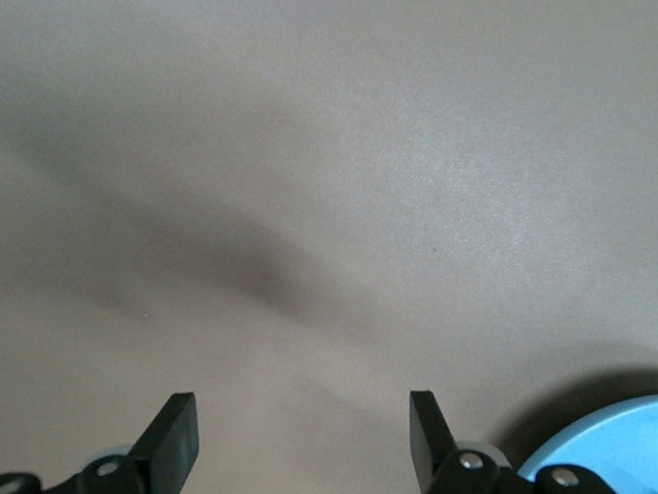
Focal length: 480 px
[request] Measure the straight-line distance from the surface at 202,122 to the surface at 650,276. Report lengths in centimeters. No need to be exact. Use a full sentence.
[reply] As the crow flies, the surface at 202,122 to the surface at 650,276 is 24 cm.
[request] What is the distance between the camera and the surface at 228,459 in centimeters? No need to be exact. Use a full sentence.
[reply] The surface at 228,459 has a depth from the camera of 25 cm.
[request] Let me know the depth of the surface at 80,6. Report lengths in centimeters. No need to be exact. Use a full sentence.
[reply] Seen from the camera, the surface at 80,6 lies at a depth of 20 cm.
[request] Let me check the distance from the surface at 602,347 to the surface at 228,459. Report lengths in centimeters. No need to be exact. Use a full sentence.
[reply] In the real scene, the surface at 602,347 and the surface at 228,459 are separated by 21 cm, point to point.
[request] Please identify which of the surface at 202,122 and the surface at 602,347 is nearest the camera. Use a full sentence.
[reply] Weighing the surface at 202,122 against the surface at 602,347 for camera distance, the nearer is the surface at 202,122.
